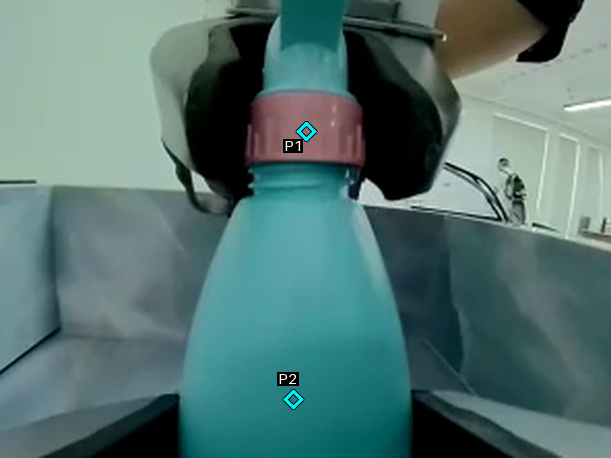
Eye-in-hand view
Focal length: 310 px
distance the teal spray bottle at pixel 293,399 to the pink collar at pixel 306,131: 5.8 centimeters.
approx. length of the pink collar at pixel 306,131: 2.6 centimeters.
